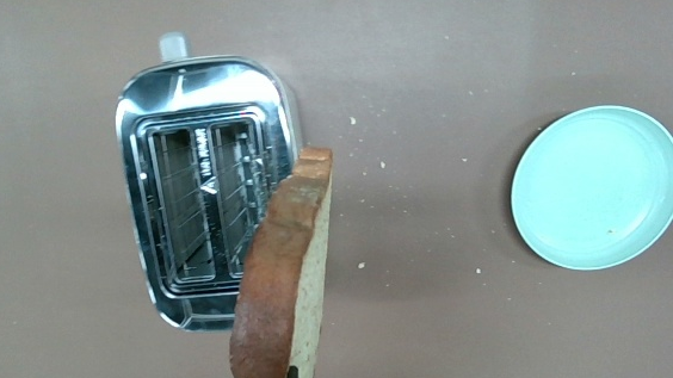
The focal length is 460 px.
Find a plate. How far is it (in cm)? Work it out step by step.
Location: (592, 191)
Edge pixels: (591, 107), (591, 268)
Span in the image = 268 - 107 = 161 px
True span ≈ 19.8 cm
Depth = focal length × true span / span in the image = 460 × 19.8 / 161 = 56.6 cm
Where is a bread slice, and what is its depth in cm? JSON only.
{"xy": [279, 307], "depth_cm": 13.9}
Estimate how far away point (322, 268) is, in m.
0.185
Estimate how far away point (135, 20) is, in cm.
55.5
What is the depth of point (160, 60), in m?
0.564
